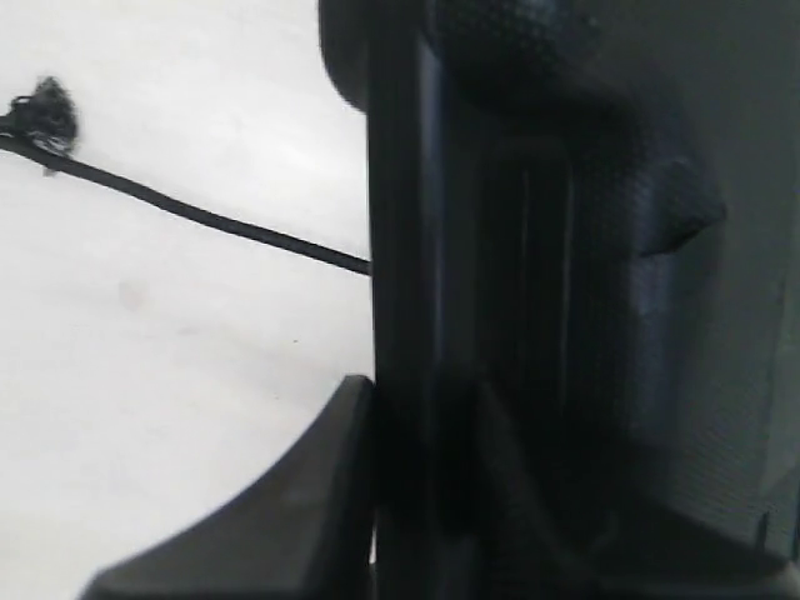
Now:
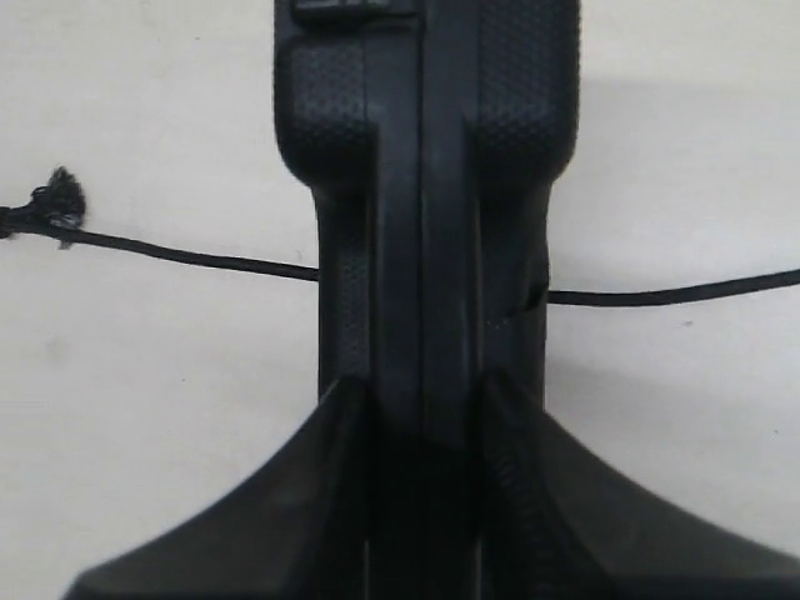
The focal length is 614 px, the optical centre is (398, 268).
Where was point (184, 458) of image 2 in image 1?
[282, 438]
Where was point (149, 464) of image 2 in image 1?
[238, 443]
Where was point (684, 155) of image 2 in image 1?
out of view
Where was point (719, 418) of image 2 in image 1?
out of view
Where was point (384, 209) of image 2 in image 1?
moved
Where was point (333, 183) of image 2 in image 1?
moved
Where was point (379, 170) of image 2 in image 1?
moved
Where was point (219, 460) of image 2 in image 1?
hidden
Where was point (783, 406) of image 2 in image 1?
out of view
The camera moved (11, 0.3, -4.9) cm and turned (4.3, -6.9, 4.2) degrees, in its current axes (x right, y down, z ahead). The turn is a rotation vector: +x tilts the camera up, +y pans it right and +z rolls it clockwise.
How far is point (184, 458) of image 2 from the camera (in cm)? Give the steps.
Match in image 1: (282, 438)
Lens distortion: small
Without the rotation = (282, 438) rotated by (-4.3, 6.9, -4.2) degrees = (370, 491)
Disparity in x = 370 - 184 = 186 px
Pixels from centre = 370 - 398 = -28 px
Depth = (focal length * move right - pixels from centre * move ahead) / disparity = (614 * 11 - (-28) * (-4.9)) / 186 = (6754 - 137.2) / 186 = 6616.8 / 186 = 35.6 cm
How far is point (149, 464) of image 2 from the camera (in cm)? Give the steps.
Match in image 1: (238, 443)
Lens distortion: small
Without the rotation = (238, 443) rotated by (-4.3, 6.9, -4.2) degrees = (327, 498)
Disparity in x = 327 - 149 = 178 px
Pixels from centre = 327 - 398 = -71 px
Depth = (focal length * move right - pixels from centre * move ahead) / disparity = (614 * 11 - (-71) * (-4.9)) / 178 = (6754 - 347.9) / 178 = 6406.1 / 178 = 36.0 cm
